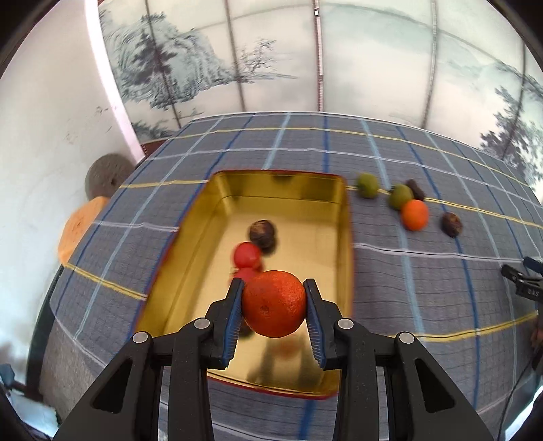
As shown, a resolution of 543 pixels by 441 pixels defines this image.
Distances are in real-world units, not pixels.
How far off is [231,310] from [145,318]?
0.130 metres

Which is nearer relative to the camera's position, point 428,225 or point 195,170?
point 428,225

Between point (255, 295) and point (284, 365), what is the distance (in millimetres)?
109

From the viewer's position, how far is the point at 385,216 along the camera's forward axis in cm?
25.6

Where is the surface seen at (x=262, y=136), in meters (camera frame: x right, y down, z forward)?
(-0.023, -0.212, 0.440)

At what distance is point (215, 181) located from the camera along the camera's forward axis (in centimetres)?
27.2

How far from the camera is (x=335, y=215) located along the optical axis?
0.869 ft

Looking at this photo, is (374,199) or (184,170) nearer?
(374,199)

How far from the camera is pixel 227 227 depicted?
10.66 inches

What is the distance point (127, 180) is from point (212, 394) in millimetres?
468

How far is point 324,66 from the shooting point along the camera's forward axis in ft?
2.087

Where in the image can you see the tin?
[342,237]

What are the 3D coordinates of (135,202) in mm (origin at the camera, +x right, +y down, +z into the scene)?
(-265, -52, 338)

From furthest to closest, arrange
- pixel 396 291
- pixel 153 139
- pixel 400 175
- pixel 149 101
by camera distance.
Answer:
pixel 153 139 → pixel 149 101 → pixel 400 175 → pixel 396 291

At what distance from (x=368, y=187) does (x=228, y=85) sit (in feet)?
3.566

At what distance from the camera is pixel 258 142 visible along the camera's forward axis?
417mm

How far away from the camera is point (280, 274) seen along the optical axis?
4.17 inches

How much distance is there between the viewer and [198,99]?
3.416 ft
